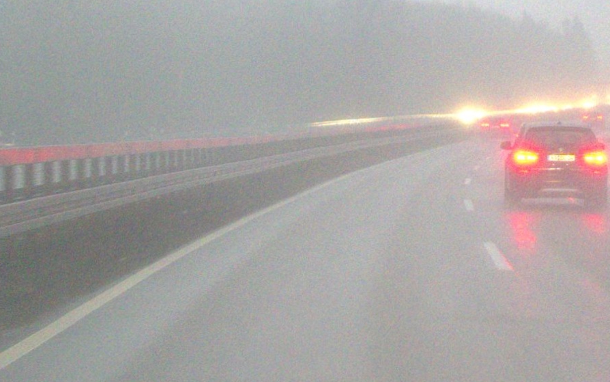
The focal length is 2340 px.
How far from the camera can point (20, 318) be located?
17539 millimetres

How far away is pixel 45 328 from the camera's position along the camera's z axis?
17544mm

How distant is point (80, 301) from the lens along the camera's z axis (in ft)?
64.2

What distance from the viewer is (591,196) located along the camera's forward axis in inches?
1681

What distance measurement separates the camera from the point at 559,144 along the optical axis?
4265 centimetres

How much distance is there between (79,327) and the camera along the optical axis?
17.5m

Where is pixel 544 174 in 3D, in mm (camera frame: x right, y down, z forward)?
(4380, -296, 42578)

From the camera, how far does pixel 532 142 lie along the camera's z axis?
42764mm

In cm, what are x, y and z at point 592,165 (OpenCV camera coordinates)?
(527, -46, 4269)

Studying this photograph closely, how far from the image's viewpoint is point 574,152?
1677 inches

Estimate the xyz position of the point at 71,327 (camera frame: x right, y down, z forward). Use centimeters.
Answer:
(-174, 101, 1755)

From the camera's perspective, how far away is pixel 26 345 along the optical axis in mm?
15702
